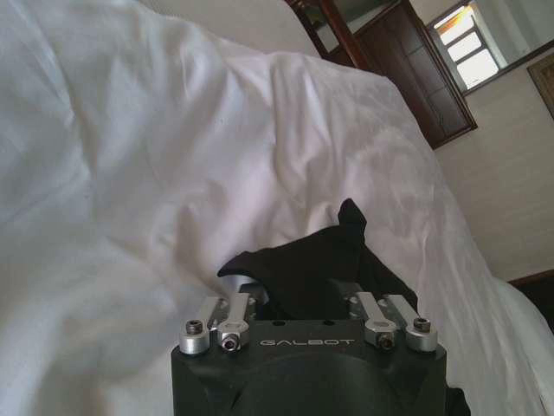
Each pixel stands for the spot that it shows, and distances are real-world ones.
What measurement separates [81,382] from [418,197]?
741mm

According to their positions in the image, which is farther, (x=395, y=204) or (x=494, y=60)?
(x=494, y=60)

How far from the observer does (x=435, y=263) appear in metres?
0.647

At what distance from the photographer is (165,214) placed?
20.7cm

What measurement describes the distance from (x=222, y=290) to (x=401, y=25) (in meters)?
2.987

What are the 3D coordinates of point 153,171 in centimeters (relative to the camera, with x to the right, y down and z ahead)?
(-7.6, -2.5, 20.7)

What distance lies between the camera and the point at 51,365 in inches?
5.09

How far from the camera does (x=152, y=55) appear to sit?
22.7cm

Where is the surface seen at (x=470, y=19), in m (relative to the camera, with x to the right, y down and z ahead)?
(1.570, -1.583, 2.770)

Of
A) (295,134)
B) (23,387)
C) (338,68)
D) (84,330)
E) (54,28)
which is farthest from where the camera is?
(338,68)

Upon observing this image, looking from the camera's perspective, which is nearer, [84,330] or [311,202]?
[84,330]

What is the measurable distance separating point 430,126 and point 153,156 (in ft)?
9.627

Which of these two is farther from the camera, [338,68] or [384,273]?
[338,68]

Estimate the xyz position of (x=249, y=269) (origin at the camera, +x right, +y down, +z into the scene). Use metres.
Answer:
(-0.019, 0.038, 0.226)

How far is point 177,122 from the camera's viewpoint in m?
0.231

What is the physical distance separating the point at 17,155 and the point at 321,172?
12.05 inches

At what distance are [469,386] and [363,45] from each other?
2812mm

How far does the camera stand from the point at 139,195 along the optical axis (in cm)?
19.6

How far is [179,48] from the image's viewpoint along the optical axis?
0.256 meters

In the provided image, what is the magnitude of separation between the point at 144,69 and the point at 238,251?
0.133 m

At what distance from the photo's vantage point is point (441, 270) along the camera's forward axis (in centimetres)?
66.4

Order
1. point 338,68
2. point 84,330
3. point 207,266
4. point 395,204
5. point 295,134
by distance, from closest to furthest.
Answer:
1. point 84,330
2. point 207,266
3. point 295,134
4. point 395,204
5. point 338,68

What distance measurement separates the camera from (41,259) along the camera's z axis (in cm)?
14.2
